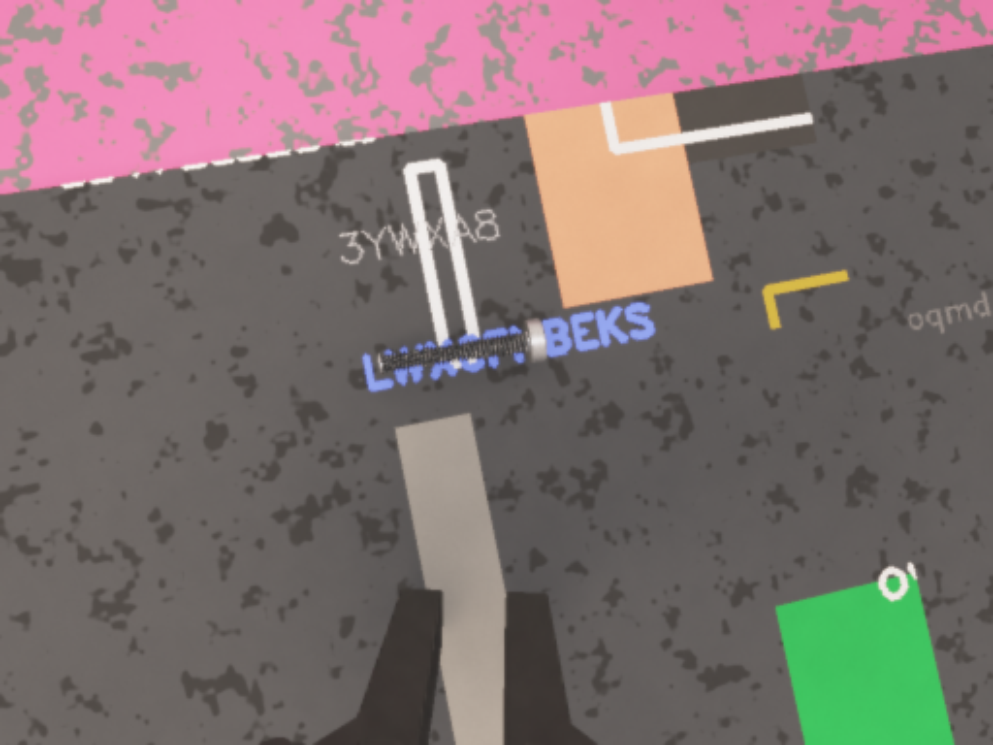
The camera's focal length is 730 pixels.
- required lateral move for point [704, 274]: Right
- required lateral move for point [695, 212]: Right
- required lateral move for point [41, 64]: Left
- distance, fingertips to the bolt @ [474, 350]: 56 mm
